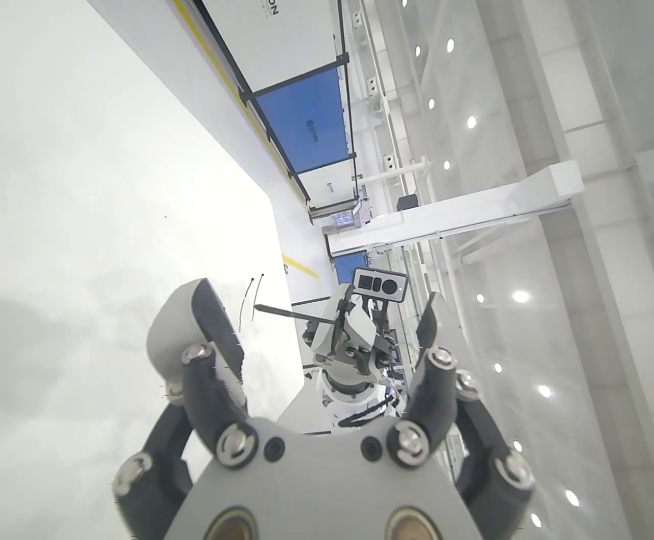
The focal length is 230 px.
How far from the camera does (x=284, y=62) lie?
136.2cm

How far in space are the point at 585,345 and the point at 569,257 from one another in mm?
1034

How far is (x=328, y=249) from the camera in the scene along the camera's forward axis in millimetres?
3479

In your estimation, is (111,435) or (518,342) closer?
(111,435)

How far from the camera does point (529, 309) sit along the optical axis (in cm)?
310.1

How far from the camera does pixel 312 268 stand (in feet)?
8.73

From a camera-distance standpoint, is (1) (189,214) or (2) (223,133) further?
(2) (223,133)

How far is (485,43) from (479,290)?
134.94 inches

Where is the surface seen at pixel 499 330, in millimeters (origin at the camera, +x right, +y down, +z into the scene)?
(2842, 906, 3586)

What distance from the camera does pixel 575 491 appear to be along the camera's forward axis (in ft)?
9.28

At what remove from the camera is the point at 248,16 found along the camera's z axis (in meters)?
1.16

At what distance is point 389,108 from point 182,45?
422.4cm

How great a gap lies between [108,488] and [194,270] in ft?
0.75

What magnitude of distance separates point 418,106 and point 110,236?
532.7 cm

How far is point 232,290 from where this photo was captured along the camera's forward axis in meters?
0.42

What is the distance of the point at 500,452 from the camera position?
0.212 ft

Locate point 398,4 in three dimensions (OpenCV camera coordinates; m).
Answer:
(1.352, -4.571, 3.892)

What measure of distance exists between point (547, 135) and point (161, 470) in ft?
14.04

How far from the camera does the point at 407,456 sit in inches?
2.06

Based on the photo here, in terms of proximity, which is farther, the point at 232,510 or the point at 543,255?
the point at 543,255

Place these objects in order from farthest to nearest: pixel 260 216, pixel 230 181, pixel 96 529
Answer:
1. pixel 260 216
2. pixel 230 181
3. pixel 96 529

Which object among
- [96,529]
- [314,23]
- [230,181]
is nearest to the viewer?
[96,529]

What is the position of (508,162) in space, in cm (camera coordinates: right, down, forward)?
(245.8, -142.2, 296.0)
